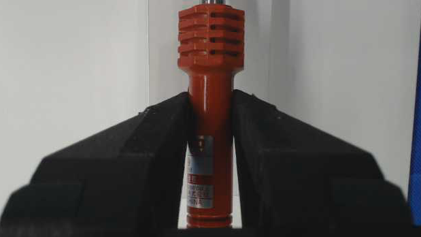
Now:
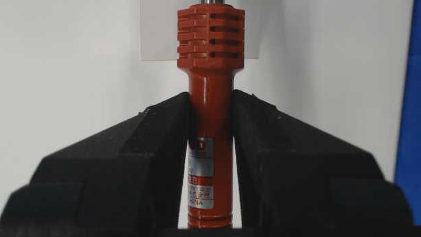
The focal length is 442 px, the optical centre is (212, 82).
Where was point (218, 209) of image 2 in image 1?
moved
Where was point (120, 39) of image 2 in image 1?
hidden
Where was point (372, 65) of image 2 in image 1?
hidden
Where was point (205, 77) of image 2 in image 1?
moved
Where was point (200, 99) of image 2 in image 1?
moved
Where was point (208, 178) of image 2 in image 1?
moved
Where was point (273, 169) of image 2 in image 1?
on the gripper
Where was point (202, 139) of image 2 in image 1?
moved
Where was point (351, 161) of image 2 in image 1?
on the gripper
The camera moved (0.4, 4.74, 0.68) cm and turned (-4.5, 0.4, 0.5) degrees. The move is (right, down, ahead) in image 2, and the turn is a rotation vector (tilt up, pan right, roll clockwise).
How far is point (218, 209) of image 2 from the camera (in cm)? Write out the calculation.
In image 1: it moved, so can't triangulate
Depth by eye ≈ 15.3 cm
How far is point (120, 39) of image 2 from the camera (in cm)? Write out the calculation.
In image 1: hidden, so can't triangulate
Depth by eye ≈ 22.1 cm
